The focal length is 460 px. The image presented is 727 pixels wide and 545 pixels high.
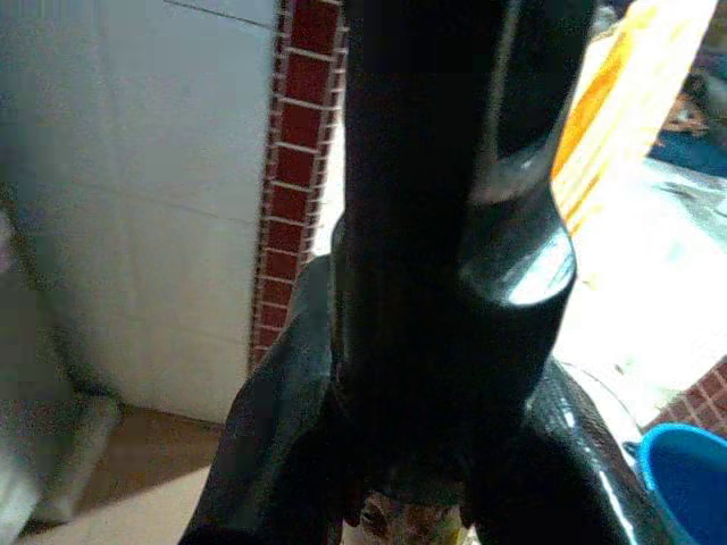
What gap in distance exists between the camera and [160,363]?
2.717 ft

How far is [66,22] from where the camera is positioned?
47.3cm

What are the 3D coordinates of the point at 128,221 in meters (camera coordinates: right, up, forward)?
(-0.326, 0.069, 0.629)

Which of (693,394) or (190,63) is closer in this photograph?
(190,63)

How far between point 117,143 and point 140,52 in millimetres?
121

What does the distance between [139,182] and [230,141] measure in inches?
5.69

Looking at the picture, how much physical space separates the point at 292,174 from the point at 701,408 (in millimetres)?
1001

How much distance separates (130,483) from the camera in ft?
2.694

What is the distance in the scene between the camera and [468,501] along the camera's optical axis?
6.4 centimetres

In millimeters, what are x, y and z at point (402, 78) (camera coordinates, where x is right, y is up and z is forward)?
(4, 19, 45)

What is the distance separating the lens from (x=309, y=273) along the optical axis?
83 mm

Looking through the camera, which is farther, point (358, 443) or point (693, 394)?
point (693, 394)

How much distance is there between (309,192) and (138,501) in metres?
0.645

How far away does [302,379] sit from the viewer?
0.061 metres

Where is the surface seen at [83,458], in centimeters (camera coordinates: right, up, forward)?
(-48.5, -31.9, 78.6)

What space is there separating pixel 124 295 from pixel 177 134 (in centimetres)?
31.5

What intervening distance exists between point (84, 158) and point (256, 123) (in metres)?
0.234

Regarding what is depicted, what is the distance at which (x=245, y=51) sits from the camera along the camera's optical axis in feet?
1.555

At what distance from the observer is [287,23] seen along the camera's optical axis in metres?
0.450

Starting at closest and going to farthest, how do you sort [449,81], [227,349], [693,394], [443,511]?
[449,81] → [443,511] → [227,349] → [693,394]

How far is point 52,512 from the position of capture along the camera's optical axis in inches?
29.04

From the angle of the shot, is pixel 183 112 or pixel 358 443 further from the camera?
pixel 183 112

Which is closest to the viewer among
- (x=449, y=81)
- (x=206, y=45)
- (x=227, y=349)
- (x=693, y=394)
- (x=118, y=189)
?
(x=449, y=81)
